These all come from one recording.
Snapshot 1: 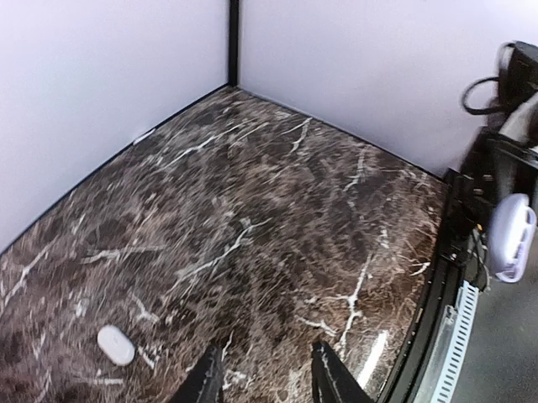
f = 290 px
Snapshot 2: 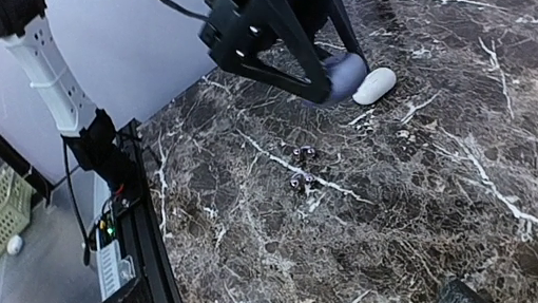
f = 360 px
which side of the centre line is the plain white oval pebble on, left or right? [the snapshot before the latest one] left
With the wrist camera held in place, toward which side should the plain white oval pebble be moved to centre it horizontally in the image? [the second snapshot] left
